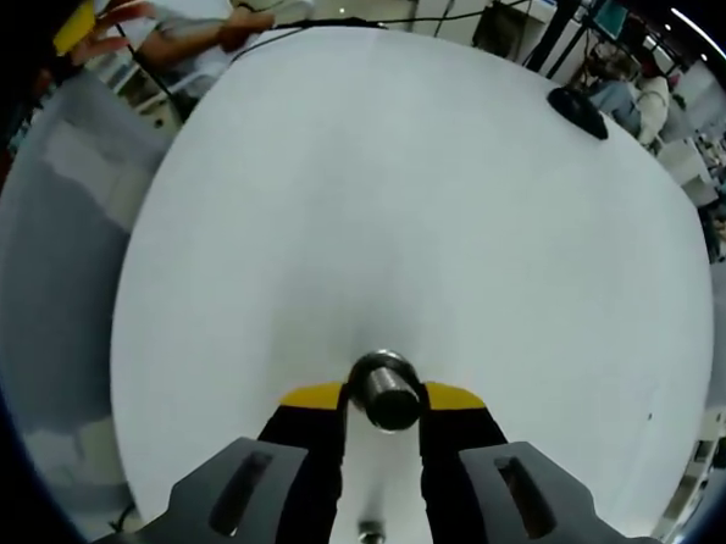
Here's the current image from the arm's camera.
For this image, determine the depth of pixel (x=520, y=327). I need it in cm. Answer in JSON.
Answer:
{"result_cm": 14.5}
How far is it from the large upright steel bolt at (x=387, y=387) over to pixel (x=519, y=364)? I need it in cm. Answer in JSON.
Answer:
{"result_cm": 11.0}
the depth at the large upright steel bolt at (x=387, y=387)? I need it in cm. Answer in JSON.
Answer:
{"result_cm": 8.3}
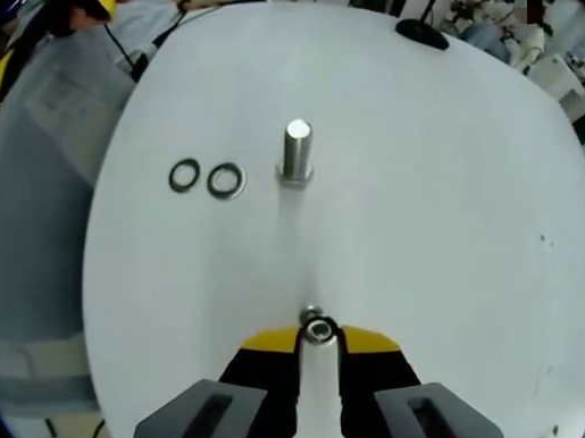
For this image, determine the depth of the large bolt at (x=295, y=150). I need it in cm. Answer in JSON.
Answer:
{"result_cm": 16.0}
How far is it from the small washer at (x=316, y=333) over to pixel (x=427, y=396)? I need it in cm. Answer in JSON.
Answer:
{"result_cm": 7.1}
the depth at pixel (x=307, y=370)? I need it in cm. Answer in JSON.
Answer:
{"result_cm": 16.2}
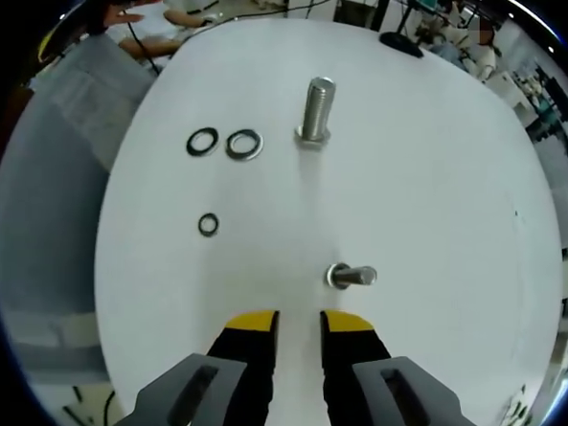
For this image, determine the depth of the small bolt at (x=352, y=274). I need it in cm. Answer in JSON.
Answer:
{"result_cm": 9.9}
How far is it from pixel (x=315, y=184) over to the small bolt at (x=352, y=274)? I need it in cm. Answer in JSON.
Answer:
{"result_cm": 8.4}
the depth at pixel (x=317, y=89)? I need it in cm. Answer in JSON.
Answer:
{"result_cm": 11.7}
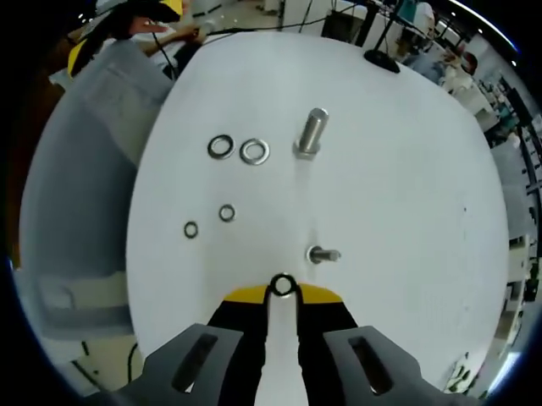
For this image, determine the depth of the small bolt at (x=322, y=253). I need it in cm. Answer in JSON.
Answer:
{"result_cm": 15.6}
How far is it from pixel (x=203, y=253) over to the small bolt at (x=322, y=253)? I need it in cm. Answer in JSON.
Answer:
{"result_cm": 11.9}
the depth at pixel (x=222, y=294)? I need it in cm. Answer in JSON.
Answer:
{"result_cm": 16.4}
